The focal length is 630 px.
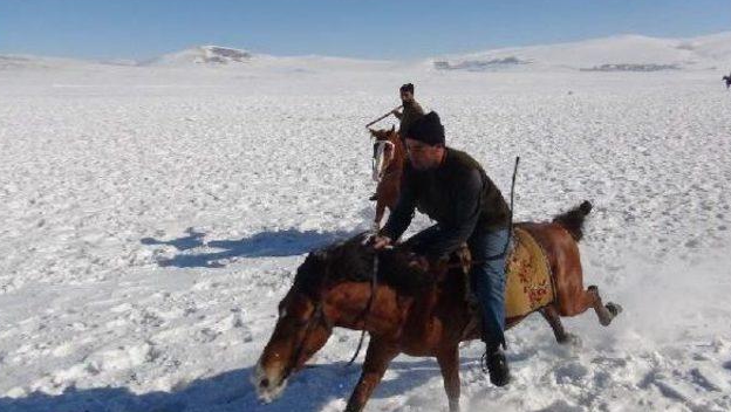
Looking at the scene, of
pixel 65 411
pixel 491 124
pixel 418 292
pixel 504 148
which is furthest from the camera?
pixel 491 124

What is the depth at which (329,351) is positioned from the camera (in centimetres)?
591

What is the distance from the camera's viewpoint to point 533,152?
1872 cm

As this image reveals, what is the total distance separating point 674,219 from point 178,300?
25.7ft

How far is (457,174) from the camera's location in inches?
165

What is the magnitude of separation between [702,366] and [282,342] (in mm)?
3638

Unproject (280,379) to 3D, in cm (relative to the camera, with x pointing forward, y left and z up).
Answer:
(361, 49, -100)

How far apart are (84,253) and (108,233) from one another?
1189 millimetres

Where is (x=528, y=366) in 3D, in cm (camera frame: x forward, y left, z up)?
(537, -140, -138)

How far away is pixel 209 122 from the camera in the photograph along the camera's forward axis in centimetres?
2993

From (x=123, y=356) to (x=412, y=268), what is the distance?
3.50 m

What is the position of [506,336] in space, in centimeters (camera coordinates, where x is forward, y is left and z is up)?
(610, -137, -127)

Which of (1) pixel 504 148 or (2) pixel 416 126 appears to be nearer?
(2) pixel 416 126

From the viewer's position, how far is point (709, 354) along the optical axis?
542cm

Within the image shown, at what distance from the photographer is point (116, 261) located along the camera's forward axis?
9144mm

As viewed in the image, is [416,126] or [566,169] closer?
[416,126]

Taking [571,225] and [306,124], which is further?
[306,124]

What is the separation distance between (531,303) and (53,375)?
420 cm

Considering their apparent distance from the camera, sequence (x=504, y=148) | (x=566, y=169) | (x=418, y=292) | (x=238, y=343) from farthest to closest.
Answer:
(x=504, y=148), (x=566, y=169), (x=238, y=343), (x=418, y=292)

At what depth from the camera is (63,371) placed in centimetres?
564

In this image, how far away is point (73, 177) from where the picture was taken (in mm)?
16249

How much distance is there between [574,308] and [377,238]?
7.63 ft

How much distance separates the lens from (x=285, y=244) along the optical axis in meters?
9.91
